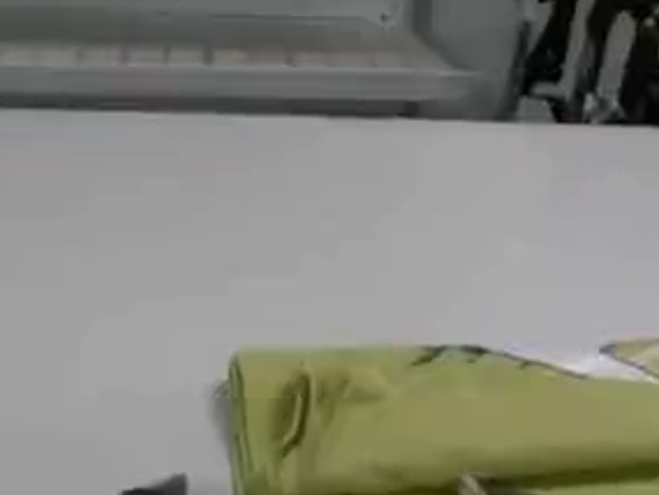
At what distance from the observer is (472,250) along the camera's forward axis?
0.407 metres

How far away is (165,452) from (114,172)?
27.3 cm

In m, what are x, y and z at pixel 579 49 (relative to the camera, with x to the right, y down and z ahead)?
(0.384, -0.303, 1.236)

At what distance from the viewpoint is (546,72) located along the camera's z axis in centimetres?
130.3

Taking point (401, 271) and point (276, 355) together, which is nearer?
point (276, 355)

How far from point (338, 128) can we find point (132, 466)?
1.314 ft

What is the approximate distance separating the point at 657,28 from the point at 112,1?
0.852m

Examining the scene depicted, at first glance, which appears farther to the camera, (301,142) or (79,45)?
(79,45)

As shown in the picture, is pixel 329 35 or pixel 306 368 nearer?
pixel 306 368

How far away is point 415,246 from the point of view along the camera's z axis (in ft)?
1.331

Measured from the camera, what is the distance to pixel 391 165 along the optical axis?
0.527 metres

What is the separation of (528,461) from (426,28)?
1.132 m

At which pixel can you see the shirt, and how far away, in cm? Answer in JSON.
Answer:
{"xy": [630, 459], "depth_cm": 25.2}

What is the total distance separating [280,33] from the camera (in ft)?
4.096

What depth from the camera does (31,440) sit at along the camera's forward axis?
0.240 m

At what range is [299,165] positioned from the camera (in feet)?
1.686

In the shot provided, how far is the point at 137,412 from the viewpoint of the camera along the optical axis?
0.850ft

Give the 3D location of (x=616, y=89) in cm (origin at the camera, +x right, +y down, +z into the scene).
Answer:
(42.1, -23.0, 117.5)
